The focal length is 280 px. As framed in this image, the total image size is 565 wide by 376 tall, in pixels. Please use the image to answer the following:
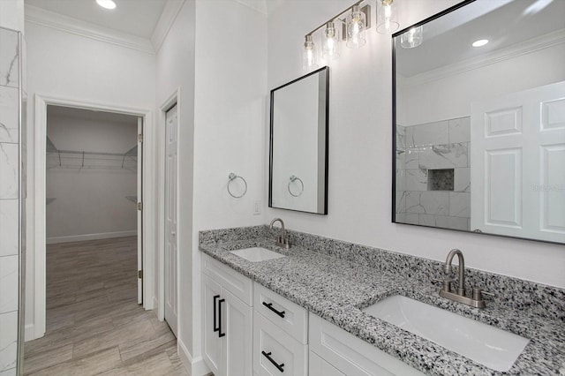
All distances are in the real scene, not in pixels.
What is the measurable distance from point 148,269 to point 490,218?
3.05m

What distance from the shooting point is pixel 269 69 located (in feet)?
7.67

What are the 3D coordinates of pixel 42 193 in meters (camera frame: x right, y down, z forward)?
(-2.13, 0.05, 2.49)

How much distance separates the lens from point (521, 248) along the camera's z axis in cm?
106

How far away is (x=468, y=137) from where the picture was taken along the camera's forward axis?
1.18 m

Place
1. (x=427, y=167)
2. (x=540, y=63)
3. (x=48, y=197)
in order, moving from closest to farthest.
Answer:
(x=540, y=63) < (x=427, y=167) < (x=48, y=197)

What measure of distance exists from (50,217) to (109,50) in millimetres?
4647

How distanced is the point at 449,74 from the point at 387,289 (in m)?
0.99

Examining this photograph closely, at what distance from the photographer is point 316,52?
1899mm

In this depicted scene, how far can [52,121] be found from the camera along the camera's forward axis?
223 inches

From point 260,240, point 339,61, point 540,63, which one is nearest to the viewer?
point 540,63

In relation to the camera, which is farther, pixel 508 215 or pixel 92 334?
pixel 92 334

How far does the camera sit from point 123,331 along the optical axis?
8.36 feet

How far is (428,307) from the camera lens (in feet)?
3.70

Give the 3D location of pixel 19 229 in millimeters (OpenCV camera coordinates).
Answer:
(-1449, 231, 1548)

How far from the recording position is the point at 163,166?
2824 mm

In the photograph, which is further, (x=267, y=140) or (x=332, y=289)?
(x=267, y=140)

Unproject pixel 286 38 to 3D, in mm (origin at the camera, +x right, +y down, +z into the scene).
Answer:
(31, -1153, 2162)

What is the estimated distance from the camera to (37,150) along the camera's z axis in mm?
2438

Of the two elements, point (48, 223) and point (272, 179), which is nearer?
point (272, 179)

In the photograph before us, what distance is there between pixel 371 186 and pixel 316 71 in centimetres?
89

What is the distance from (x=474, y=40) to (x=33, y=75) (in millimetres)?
3275

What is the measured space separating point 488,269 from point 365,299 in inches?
20.4
